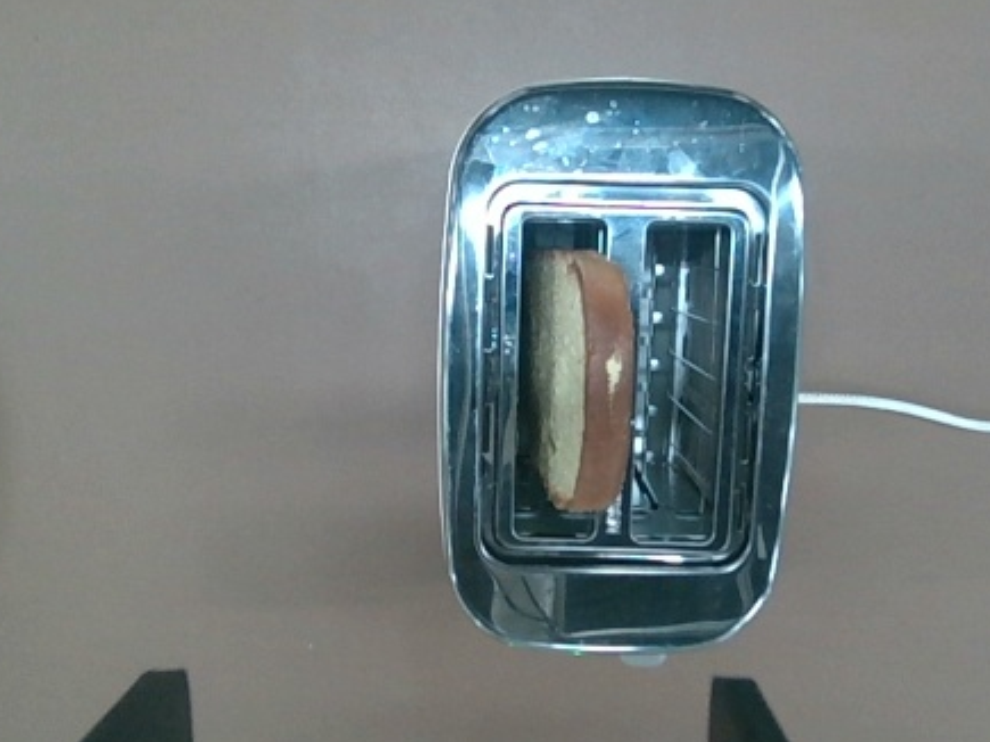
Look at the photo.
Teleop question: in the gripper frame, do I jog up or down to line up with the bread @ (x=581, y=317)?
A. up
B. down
A
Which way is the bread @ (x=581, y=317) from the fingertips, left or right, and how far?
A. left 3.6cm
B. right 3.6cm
B
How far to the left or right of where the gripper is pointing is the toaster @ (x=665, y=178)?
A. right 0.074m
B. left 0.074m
A
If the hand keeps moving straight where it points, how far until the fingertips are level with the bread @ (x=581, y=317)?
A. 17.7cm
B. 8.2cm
A
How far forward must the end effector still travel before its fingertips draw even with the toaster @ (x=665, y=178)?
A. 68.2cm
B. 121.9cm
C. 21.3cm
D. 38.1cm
C
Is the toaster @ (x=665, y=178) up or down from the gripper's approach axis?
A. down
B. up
B
